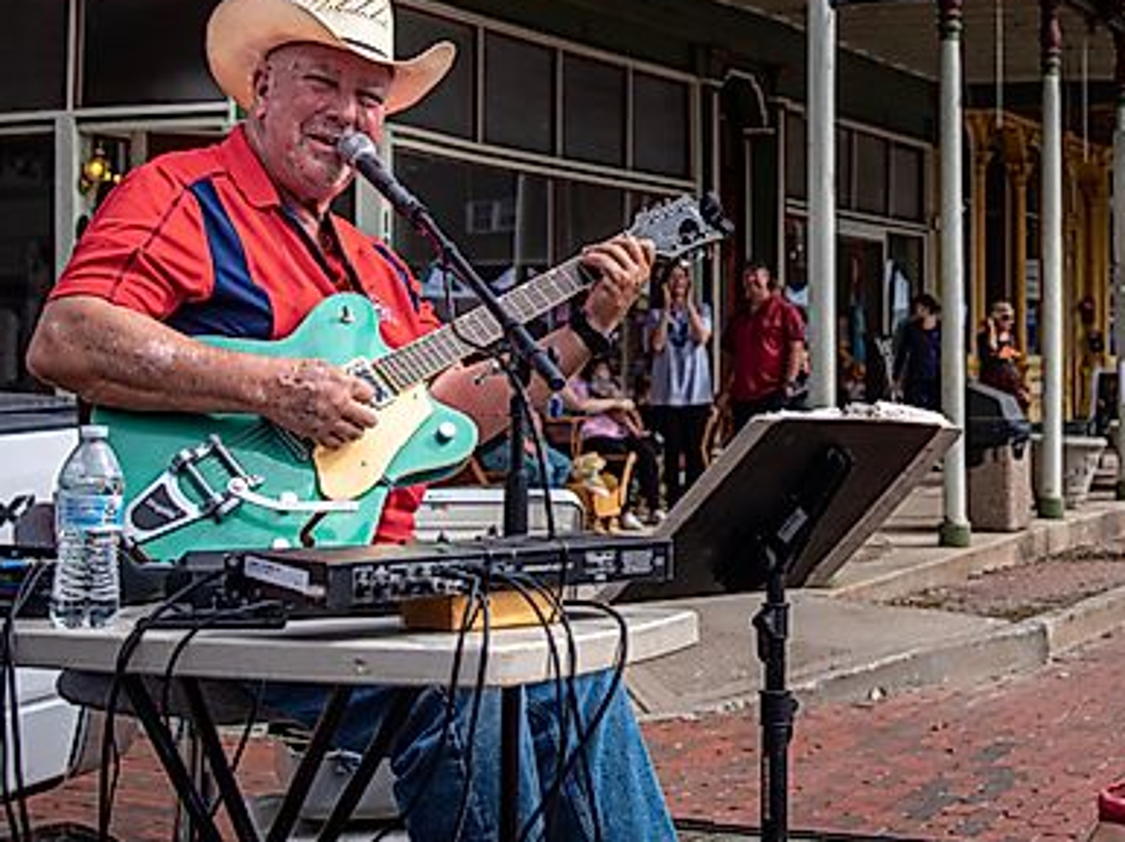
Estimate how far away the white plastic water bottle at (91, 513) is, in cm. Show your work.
Edges: (91, 423), (83, 628)
Actual size ≈ 30.0 cm
Size in pixels = √((91 - 83)² + (628 - 423)²) = 205 px
Focal length ≈ 2200 px
Depth = focal length · actual size / size in pixels = 2200 · 30.0 / 205 = 322.0 cm
